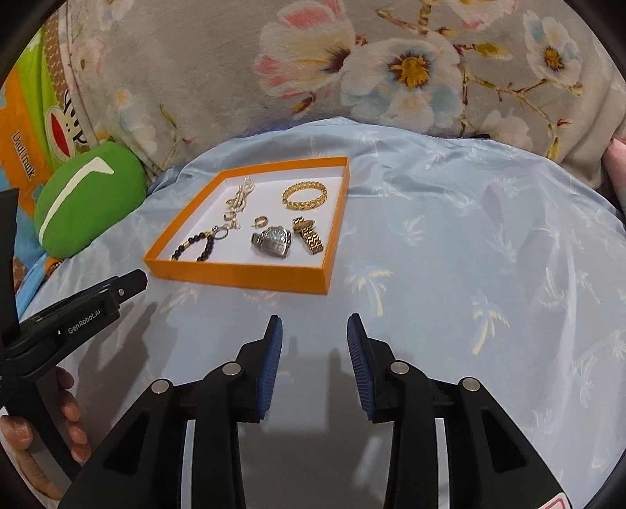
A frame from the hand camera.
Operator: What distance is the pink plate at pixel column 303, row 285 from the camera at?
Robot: no pink plate in view
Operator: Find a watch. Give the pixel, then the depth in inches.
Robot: column 276, row 240, 8.9 inches
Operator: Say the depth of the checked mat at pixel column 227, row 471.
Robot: not visible
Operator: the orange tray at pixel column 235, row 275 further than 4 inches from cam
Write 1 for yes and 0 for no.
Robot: 1
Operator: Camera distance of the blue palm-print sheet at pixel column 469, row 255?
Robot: 7.6 inches
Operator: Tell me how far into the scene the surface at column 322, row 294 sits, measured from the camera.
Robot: 7.5 inches
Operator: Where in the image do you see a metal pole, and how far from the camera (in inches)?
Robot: no metal pole in this image
